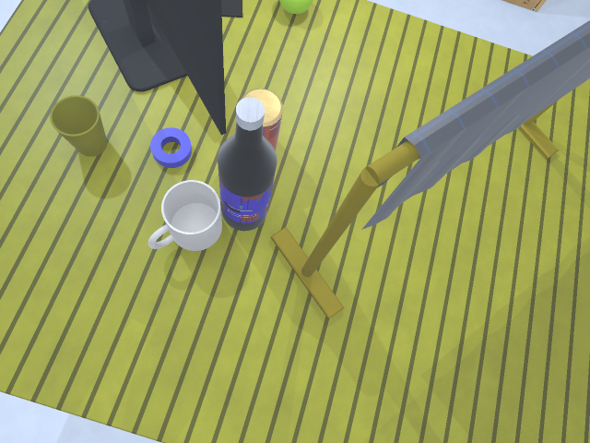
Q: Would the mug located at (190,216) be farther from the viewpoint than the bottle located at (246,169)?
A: yes
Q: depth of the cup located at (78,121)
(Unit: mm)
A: 739 mm
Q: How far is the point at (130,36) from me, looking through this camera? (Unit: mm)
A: 830 mm
